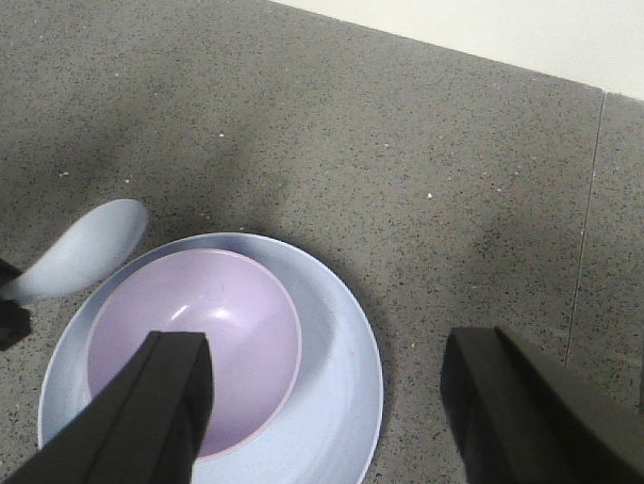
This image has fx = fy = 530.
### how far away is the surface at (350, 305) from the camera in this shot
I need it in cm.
about 38.4 centimeters

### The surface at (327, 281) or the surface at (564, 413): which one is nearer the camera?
the surface at (564, 413)

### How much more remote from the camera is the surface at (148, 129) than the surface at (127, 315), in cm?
about 12.3 centimeters

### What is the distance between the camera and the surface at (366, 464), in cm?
about 33.4 centimeters

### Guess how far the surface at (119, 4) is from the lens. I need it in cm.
about 56.6 centimeters

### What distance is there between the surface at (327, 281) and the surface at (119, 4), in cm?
about 40.1 centimeters

